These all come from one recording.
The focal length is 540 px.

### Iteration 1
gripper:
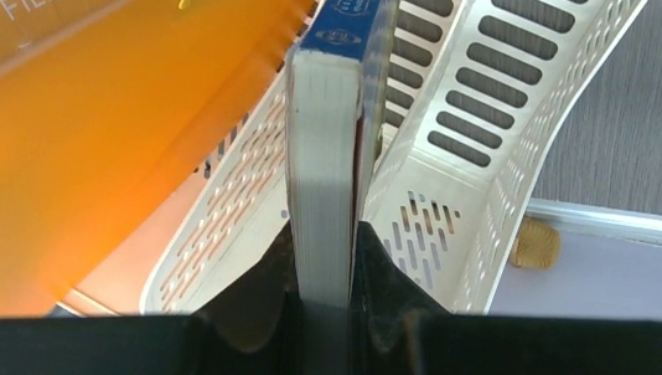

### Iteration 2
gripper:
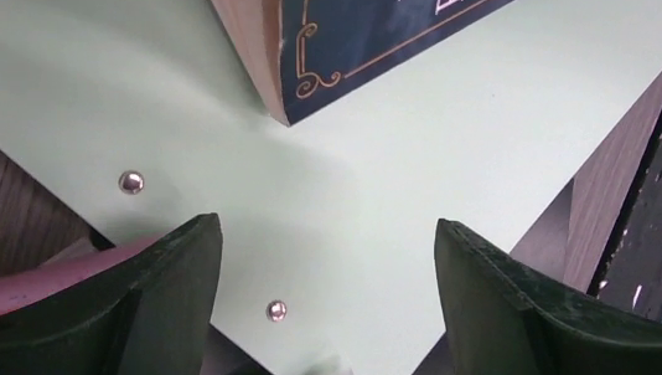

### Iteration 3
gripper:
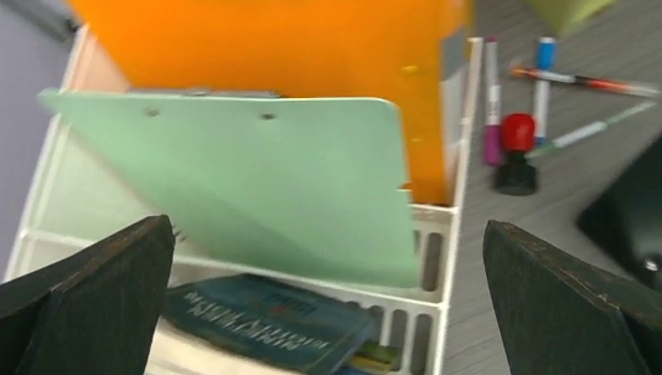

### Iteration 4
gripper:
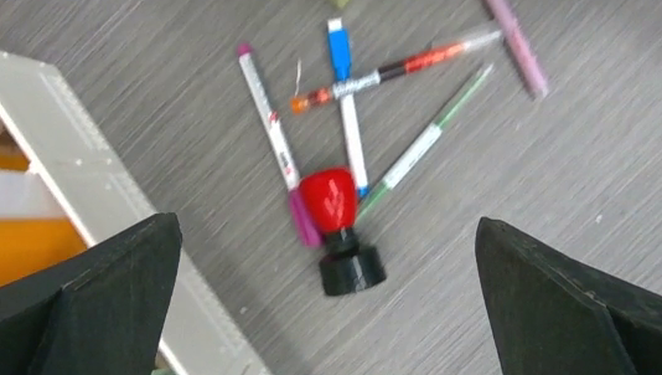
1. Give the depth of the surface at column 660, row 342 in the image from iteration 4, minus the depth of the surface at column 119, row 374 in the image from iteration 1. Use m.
0.035 meters
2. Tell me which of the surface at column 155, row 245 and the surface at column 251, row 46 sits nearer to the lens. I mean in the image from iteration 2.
the surface at column 155, row 245
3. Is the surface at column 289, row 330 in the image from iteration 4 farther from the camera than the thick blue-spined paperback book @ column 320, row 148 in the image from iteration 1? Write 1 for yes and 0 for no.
1
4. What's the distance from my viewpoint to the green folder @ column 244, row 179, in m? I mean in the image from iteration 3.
0.368 meters
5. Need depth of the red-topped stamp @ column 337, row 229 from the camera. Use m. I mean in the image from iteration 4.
0.331 meters
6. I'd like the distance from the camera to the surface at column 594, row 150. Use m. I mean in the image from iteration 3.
0.529 meters
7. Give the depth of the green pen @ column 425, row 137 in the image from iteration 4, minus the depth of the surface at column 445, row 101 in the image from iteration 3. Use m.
-0.059 meters
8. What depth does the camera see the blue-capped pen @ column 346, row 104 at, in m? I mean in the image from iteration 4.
0.346 meters
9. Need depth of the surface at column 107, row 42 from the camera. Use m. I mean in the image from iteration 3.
0.385 meters
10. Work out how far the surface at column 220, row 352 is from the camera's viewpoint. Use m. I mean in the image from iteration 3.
0.349 meters
